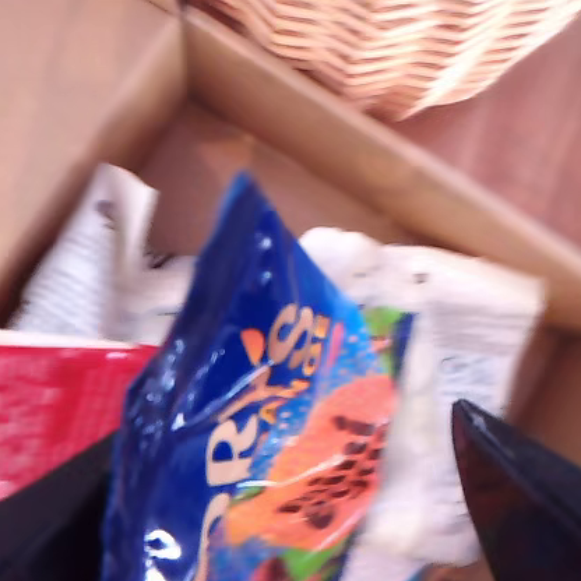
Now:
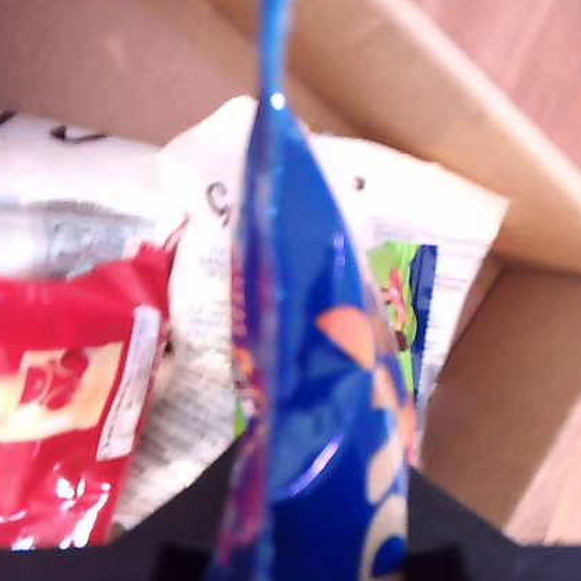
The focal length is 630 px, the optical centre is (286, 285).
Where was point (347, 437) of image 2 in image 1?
moved
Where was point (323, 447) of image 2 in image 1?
moved
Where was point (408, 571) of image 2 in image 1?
on the gripper
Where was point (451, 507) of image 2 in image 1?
on the gripper
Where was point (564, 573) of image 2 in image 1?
on the gripper
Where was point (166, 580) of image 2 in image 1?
on the gripper
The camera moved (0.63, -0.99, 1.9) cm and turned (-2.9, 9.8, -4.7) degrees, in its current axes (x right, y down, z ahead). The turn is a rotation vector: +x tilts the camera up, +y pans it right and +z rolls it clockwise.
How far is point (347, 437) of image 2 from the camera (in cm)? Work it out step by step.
Match in image 1: it moved, so can't triangulate
Estimated depth: about 7.2 cm
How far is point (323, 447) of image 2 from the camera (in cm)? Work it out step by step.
Match in image 1: it moved, so can't triangulate
Estimated depth: about 7.1 cm
